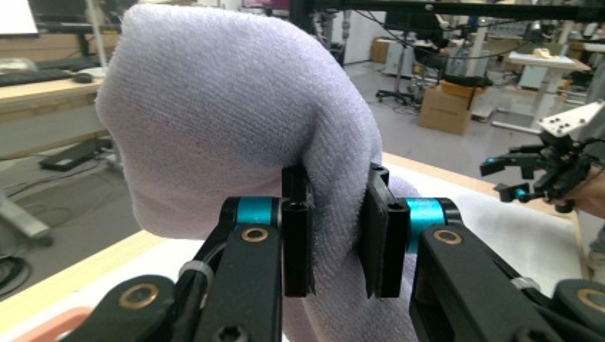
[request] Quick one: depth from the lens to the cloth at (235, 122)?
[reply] about 8.8 cm
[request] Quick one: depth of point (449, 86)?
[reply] about 268.6 cm
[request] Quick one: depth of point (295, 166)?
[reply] about 9.6 cm
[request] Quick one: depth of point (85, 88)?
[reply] about 124.4 cm
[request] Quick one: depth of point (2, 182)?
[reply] about 171.6 cm
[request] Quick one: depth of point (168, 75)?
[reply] about 8.5 cm
